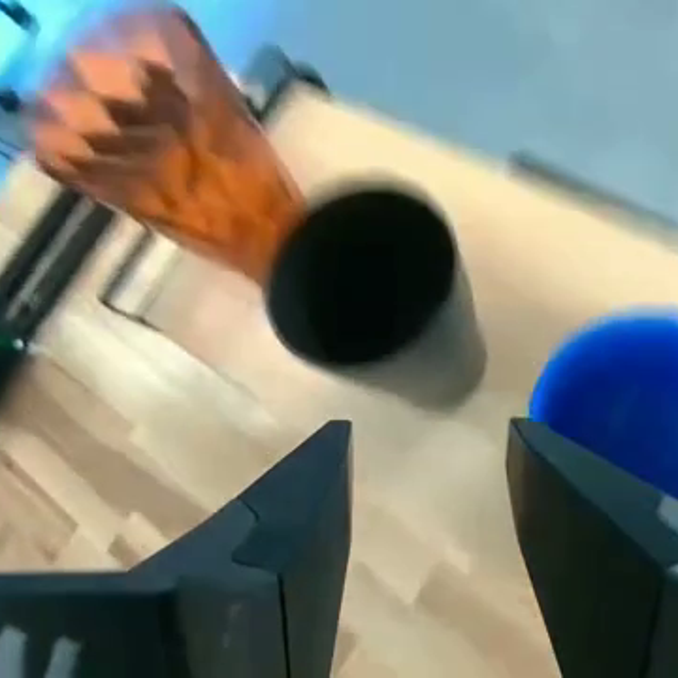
How much left-right adjustment before the fingers are lined up with the cup seen at (633,415), in centimetres? Return JSON. Positive means right. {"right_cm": 11.4}
how far ahead along the gripper direction is the cup seen at (633,415)
Use centimetres. Return JSON. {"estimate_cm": 17.4}
